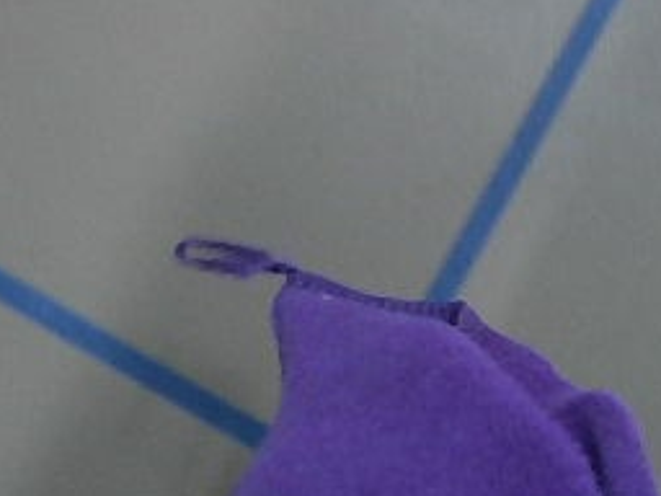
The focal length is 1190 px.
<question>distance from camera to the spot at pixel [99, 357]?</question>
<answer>From the look of it, the spot at pixel [99, 357] is 16.2in from the camera.</answer>
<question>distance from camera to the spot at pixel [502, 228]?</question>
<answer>The spot at pixel [502, 228] lies at roughly 16.2in from the camera.</answer>
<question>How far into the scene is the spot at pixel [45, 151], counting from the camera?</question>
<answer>The spot at pixel [45, 151] has a depth from the camera of 16.5in.</answer>
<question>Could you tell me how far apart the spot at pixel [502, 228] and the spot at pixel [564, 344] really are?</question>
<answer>The spot at pixel [564, 344] lies at a distance from the spot at pixel [502, 228] of about 1.8in.</answer>
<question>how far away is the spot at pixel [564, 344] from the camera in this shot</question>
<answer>The estimated depth of the spot at pixel [564, 344] from the camera is 16.1in.</answer>
